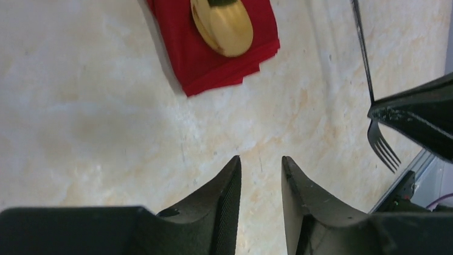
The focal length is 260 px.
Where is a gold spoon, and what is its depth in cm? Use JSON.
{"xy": [220, 14], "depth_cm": 16.6}
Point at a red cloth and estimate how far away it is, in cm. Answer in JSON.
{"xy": [206, 70], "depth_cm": 17.9}
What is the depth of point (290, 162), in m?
0.133
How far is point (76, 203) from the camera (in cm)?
16.1
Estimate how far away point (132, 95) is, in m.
0.167
